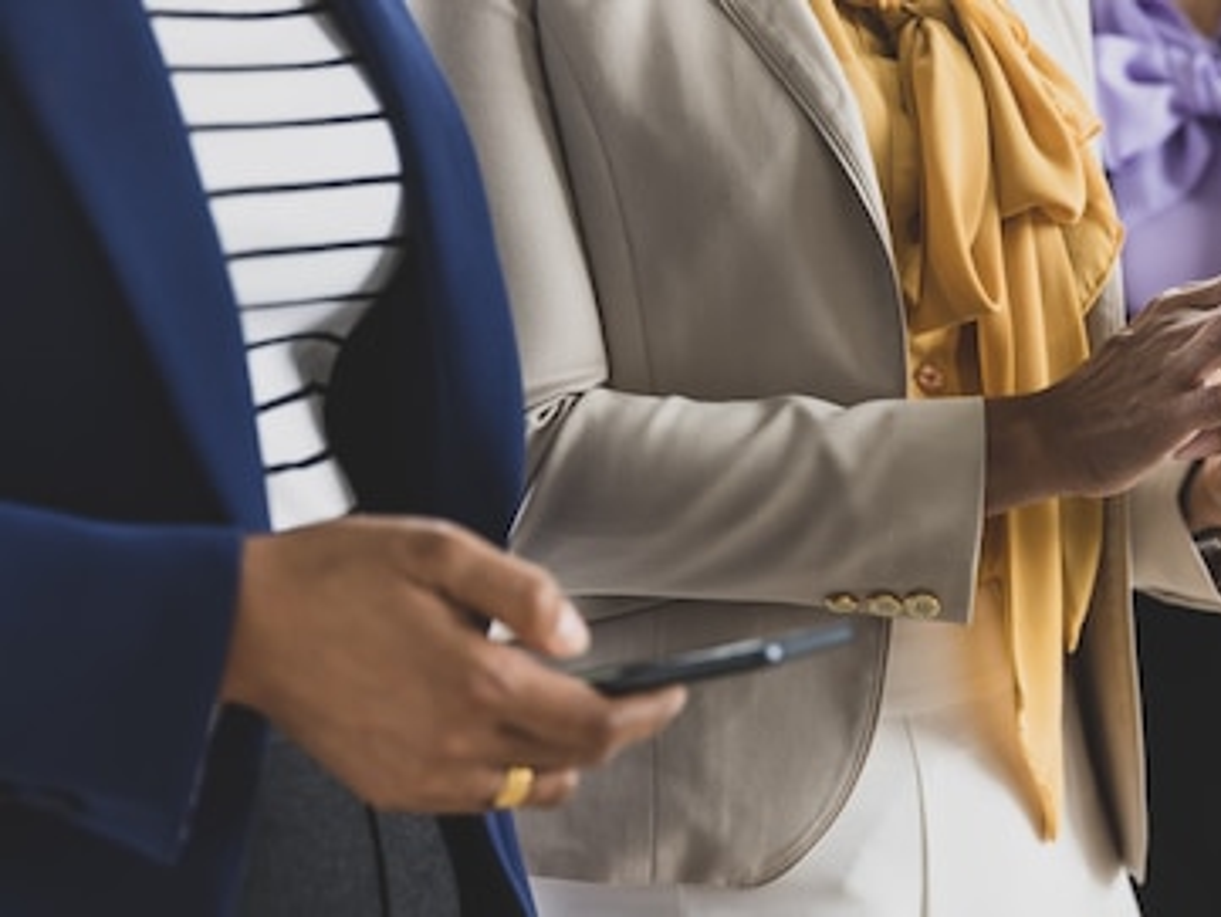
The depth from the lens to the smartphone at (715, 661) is 1.59 m.
